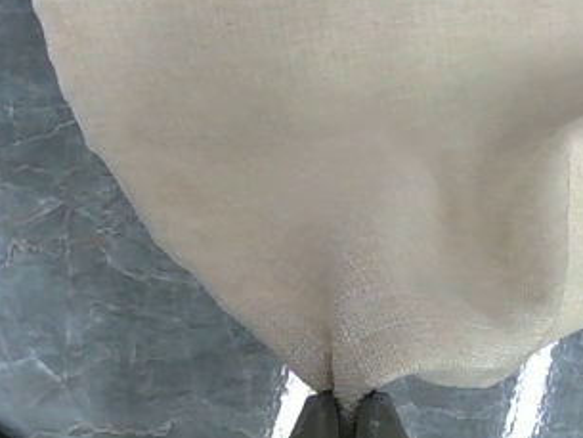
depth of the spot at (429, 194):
25.8 centimeters
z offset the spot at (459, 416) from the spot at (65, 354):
4.4 centimeters
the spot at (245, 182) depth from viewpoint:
26.0 centimeters
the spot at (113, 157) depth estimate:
26.2 centimeters
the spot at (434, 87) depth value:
28.5 centimeters
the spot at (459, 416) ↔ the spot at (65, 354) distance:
15.8 centimeters
